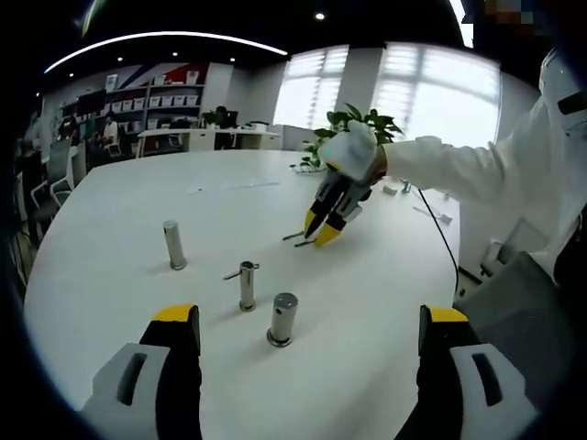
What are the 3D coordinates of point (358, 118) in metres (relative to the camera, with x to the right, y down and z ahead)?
(0.238, -0.485, 0.778)

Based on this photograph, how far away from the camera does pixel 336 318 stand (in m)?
0.21

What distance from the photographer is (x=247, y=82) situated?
4181 mm

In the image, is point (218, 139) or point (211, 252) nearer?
point (211, 252)

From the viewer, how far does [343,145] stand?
23.7 cm

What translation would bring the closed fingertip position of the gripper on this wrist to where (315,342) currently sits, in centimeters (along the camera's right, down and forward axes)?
(0.6, 6.7, 6.4)

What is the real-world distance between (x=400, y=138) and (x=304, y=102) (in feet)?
6.53

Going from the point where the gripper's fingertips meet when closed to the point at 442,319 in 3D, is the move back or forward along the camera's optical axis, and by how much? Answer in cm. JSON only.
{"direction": "back", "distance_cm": 4.0}

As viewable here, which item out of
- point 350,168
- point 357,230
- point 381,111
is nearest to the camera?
point 350,168

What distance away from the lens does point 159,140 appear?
3.12 meters

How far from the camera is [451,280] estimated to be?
32.1cm

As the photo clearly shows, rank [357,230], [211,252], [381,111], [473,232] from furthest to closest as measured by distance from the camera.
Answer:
[381,111] > [473,232] > [357,230] > [211,252]

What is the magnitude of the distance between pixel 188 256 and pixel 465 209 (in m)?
2.44

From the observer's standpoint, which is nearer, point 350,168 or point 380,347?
point 380,347

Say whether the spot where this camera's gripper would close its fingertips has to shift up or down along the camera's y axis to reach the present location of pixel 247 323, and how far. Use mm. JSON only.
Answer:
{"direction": "down", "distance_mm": 47}

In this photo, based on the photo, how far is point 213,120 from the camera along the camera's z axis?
2609 millimetres

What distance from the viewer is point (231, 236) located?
316 mm

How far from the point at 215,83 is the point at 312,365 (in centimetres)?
559.5

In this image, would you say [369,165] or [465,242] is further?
[465,242]

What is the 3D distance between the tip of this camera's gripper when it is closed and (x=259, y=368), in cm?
9.2

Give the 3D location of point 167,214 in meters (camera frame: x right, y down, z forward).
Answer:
(-0.284, -0.021, 0.324)

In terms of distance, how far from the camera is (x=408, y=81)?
175.9cm

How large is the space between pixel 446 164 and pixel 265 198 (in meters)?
0.41

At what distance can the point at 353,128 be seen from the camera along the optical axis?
0.737 feet

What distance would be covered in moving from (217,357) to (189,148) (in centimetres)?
289.3

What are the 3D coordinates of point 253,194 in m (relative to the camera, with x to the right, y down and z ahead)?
(-0.137, -0.077, 0.491)

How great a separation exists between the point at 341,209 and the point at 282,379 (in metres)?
0.24
